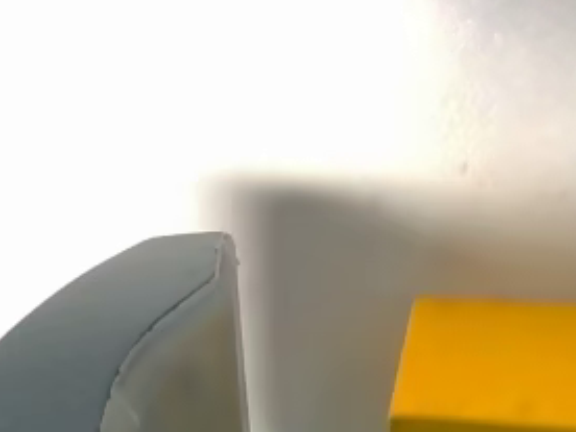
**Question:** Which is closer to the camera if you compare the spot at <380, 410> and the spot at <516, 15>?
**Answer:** the spot at <516, 15>

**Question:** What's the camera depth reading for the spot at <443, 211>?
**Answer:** 16.0 centimetres

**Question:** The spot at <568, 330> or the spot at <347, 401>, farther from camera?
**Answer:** the spot at <347, 401>

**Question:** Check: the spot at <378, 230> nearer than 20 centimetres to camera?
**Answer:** yep

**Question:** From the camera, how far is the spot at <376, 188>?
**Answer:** 16.1 centimetres

